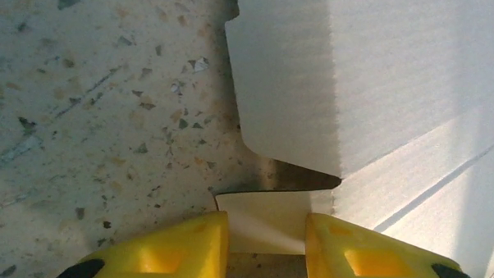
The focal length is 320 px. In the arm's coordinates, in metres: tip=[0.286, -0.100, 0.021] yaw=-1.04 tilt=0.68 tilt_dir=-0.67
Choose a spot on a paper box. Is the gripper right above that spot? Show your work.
Paper box: at (394, 39)
Spot straight below the gripper: (265, 229)
Gap right in the image ≈ 0.039 m
Gap up in the image ≈ 0.054 m
Image right, in the arm's axes = (cos(yaw), sin(yaw)) = (cos(-1.04), sin(-1.04)) = (0.506, -0.862)
Image up, in the arm's axes = (-sin(yaw), cos(yaw)) = (0.862, 0.506)
Move = gap right × image right + gap up × image up = 0.039 × (0.506, -0.862) + 0.054 × (0.862, 0.506) = (0.066, -0.006) m
New position = tip + move = (0.286, -0.100) + (0.066, -0.006) = (0.352, -0.106) m
Length of the move = √(0.066² + (-0.006)²) = 0.066 m
Lined up (within 0.02 m)? 0.066 ≥ 0.02, so no
